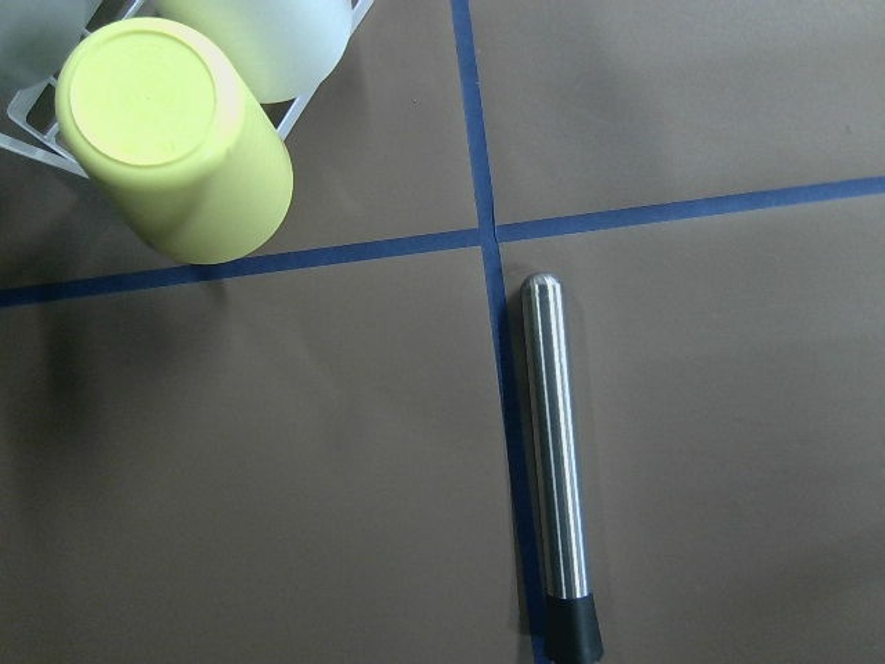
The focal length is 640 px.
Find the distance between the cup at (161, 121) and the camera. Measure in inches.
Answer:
approx. 7.9 in
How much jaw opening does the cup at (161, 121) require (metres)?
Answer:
approx. 0.057 m
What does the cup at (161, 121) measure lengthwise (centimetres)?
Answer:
approx. 9.6 cm
